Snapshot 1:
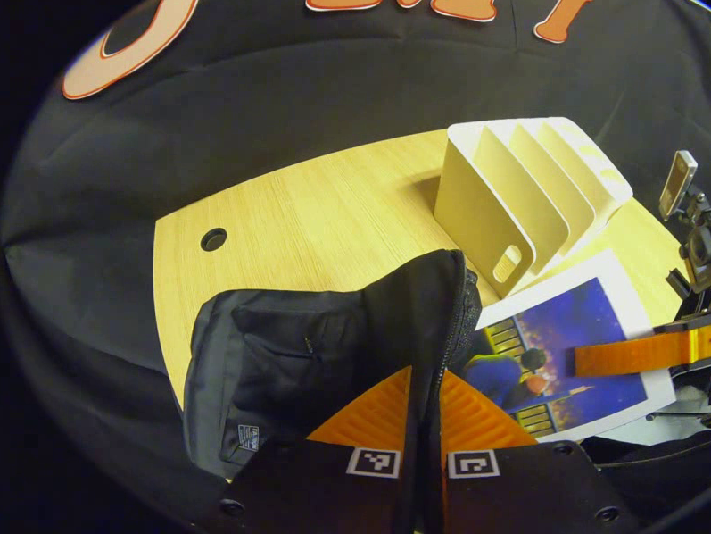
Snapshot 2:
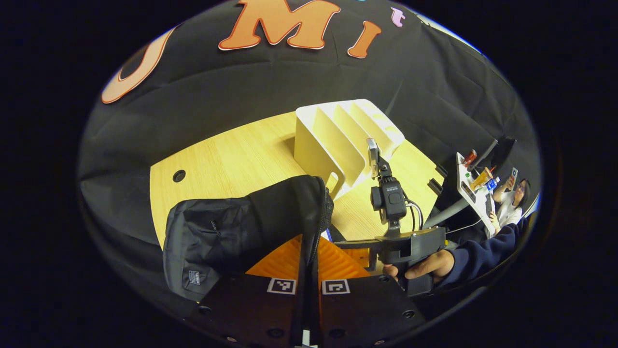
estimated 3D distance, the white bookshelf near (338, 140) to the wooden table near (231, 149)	37.6 cm
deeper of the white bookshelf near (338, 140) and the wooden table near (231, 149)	the wooden table
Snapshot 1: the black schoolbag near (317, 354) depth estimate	34.0 cm
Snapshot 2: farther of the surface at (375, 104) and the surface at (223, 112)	the surface at (375, 104)
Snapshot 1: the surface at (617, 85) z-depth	38.2 cm
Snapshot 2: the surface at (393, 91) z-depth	75.4 cm
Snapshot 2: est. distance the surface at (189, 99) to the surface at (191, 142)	22.2 cm
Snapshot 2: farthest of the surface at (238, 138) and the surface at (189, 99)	the surface at (238, 138)
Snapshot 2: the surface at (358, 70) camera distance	55.9 cm
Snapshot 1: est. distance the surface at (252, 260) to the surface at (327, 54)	41.8 cm
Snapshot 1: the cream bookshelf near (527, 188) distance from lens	35.8 cm
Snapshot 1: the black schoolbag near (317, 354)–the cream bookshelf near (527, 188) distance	40.0 cm
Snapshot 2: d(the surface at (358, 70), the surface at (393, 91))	37.5 cm
